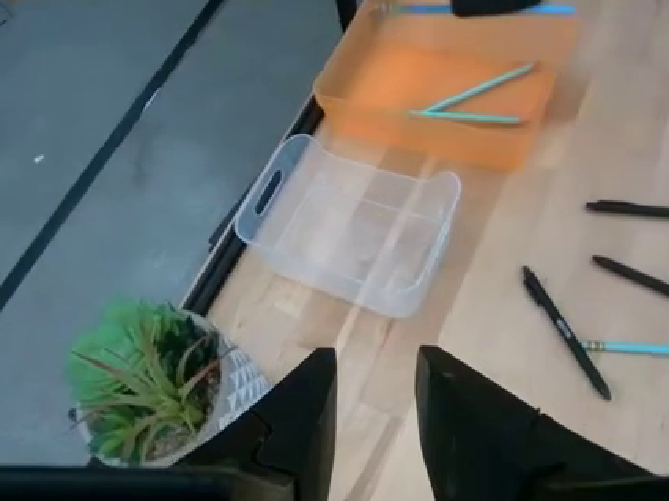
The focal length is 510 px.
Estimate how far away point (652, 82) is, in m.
0.58
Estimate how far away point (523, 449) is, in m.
0.06
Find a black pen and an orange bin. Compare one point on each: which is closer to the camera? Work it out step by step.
Black pen: pixel (532, 284), depth ≈ 49.8 cm
Orange bin: pixel (410, 59), depth ≈ 67.2 cm
Comparison: 49.8 < 67.2
Closer to the camera: black pen
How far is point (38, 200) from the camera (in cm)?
187.0
